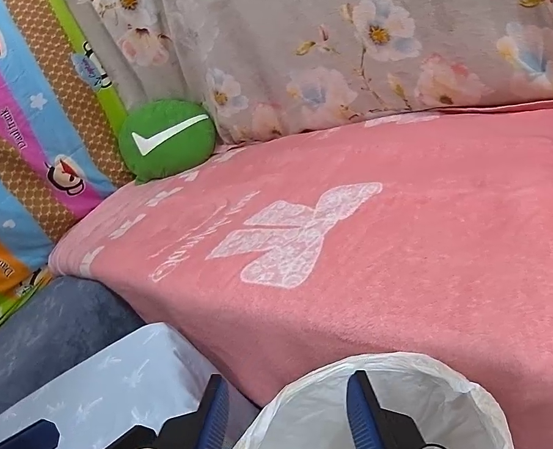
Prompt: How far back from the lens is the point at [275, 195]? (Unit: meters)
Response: 0.733 m

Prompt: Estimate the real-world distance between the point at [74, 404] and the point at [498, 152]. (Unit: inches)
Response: 31.1 in

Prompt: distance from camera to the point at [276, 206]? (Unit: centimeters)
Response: 68.9 cm

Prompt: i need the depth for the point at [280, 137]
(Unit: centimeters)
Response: 122.9 cm

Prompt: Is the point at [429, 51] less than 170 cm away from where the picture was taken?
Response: Yep

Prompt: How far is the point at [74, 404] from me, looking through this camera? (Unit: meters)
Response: 0.463 m

